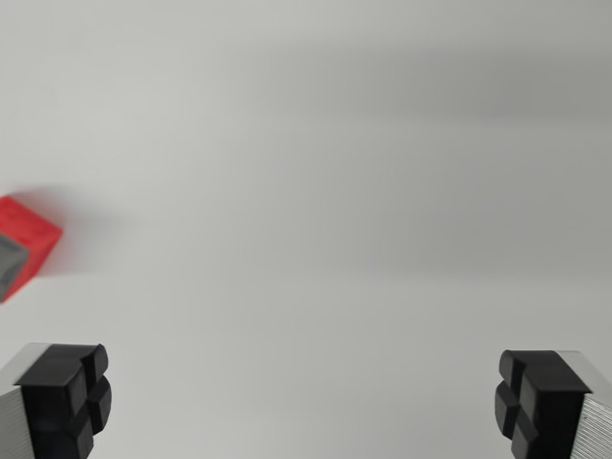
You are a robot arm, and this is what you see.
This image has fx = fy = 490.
80 cm: is the spot at pixel column 570, row 186 farther than that from the camera? (yes/no)
No

How far is the spot at pixel column 595, row 123 from where the picture was taken? Tell me briefly.
Roughly 40.6 cm from the viewpoint.

Work out how far the spot at pixel column 573, row 57 is from the spot at pixel column 570, row 186. Tell me briefly.
About 10.6 cm apart.

Tell me how far into the scene the spot at pixel column 280, row 140 sits, measured from the camera. Tell me briefly.
Close to 40.4 cm.

Checking: how far is the spot at pixel column 406, row 292 from my camera right now? Answer in a sentence.
It's roughly 44.6 cm from the lens.

From the viewpoint of this shot, is the spot at pixel column 260, row 69 under 20 cm away? (yes/no)
No

